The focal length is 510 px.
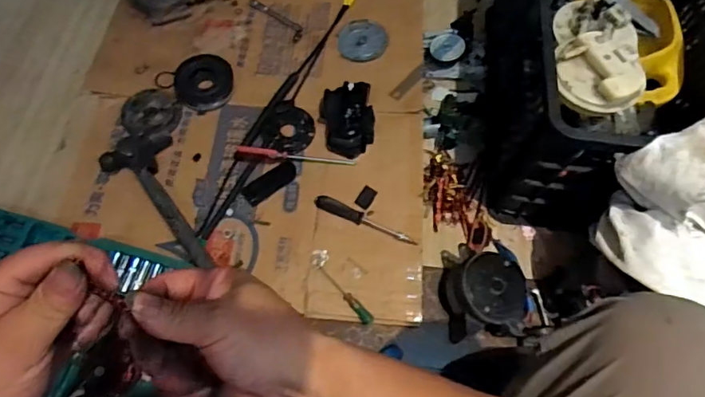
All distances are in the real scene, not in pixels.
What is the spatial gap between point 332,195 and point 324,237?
7.5 centimetres

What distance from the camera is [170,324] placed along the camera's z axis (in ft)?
0.95

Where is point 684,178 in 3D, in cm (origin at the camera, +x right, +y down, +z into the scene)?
(37.0, -2.3, 58.9)

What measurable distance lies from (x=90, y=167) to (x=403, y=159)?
557 mm

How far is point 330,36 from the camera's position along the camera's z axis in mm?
1024

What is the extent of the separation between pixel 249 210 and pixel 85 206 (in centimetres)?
28.5

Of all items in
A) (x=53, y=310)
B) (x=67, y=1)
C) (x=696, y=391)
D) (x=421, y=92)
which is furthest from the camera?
(x=67, y=1)

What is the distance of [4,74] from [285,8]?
56.8 centimetres

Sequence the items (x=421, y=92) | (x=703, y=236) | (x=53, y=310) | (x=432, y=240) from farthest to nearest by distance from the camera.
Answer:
(x=421, y=92) → (x=432, y=240) → (x=703, y=236) → (x=53, y=310)

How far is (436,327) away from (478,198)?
0.744ft

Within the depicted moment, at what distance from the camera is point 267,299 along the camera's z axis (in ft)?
1.02

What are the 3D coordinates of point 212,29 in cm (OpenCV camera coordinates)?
(-29.7, -35.7, 104.9)

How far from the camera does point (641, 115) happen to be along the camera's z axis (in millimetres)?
850

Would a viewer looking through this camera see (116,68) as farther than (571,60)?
Yes

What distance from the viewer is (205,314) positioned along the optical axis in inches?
11.56

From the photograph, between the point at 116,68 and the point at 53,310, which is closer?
the point at 53,310

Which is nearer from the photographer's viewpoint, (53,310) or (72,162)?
(53,310)

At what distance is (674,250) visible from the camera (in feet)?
2.06

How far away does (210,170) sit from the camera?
891mm

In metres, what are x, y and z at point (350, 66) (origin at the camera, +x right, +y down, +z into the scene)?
(-0.005, -0.260, 0.989)

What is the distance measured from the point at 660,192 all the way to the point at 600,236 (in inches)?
3.83

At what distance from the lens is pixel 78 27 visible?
3.415 ft

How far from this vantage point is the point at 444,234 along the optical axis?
860 mm
